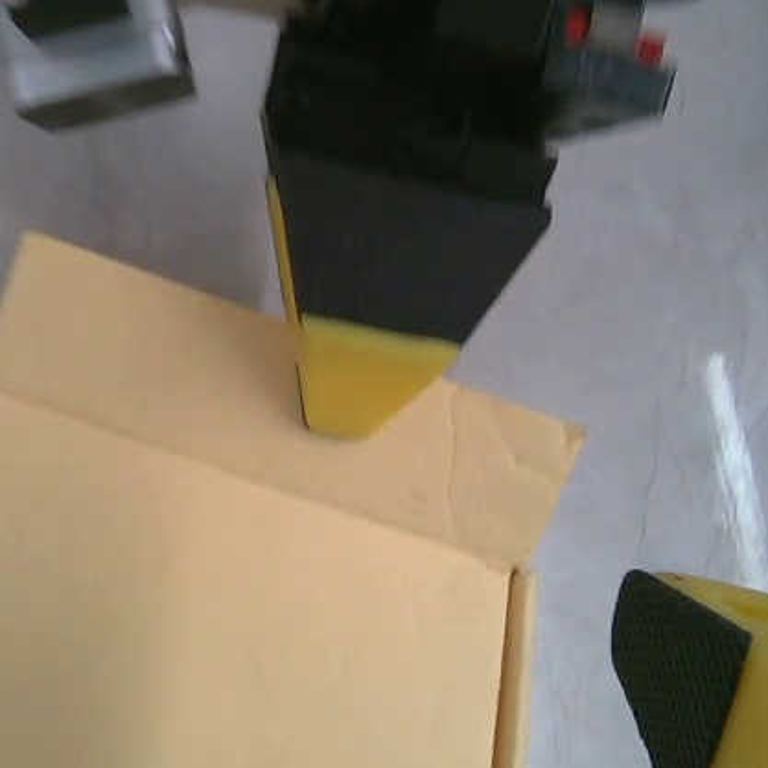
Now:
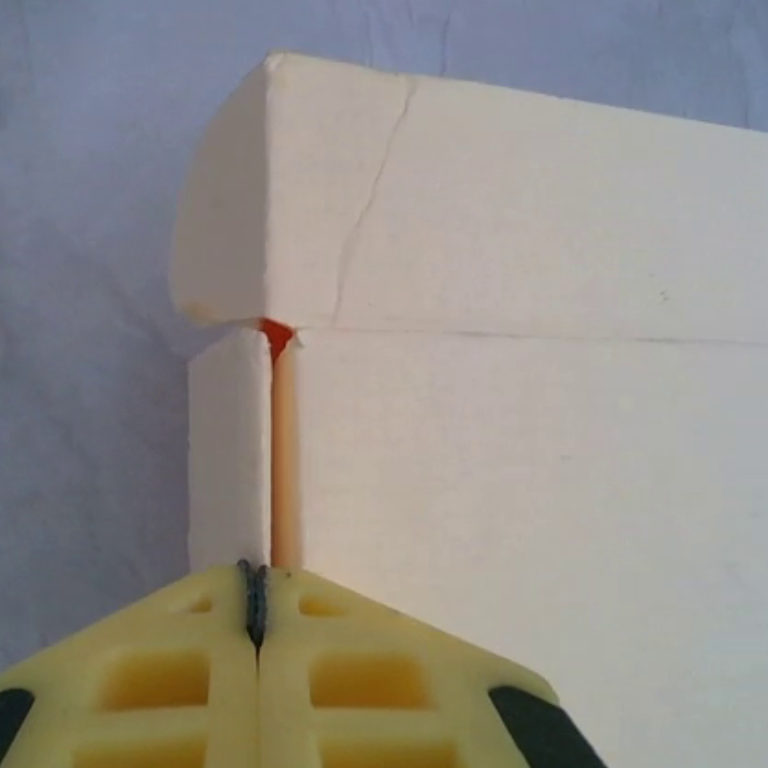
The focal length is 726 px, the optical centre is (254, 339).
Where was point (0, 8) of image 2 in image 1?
[132, 208]
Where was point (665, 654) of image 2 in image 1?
out of view
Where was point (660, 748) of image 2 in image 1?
out of view
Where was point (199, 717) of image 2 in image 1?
on the gripper
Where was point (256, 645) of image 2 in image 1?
on the gripper
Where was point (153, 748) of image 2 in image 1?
on the gripper
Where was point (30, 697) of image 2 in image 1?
on the gripper
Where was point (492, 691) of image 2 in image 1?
on the gripper
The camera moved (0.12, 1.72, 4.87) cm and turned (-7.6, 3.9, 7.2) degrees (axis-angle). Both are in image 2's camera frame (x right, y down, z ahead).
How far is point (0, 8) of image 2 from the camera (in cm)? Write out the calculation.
Same point in image 1: (132, 208)
Lens distortion: small
With the camera's turn undone = (132, 208) rotated by (7.6, -3.9, -7.2) degrees = (53, 124)
Parallax in y = 124 - 8 = 116 px
Pixels from centre = 124 - 339 = -215 px
Depth = (focal length * move down - pixels from centre * move ahead) / parallax = (726 * 1.72 - (-215) * 4.87) / 116 = (1248.72 - (-1047.05)) / 116 = 2295.77 / 116 = 19.8 cm
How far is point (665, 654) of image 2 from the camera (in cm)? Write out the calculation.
Same point in image 1: out of view, so can't triangulate
Estimated depth ~ 11.1 cm
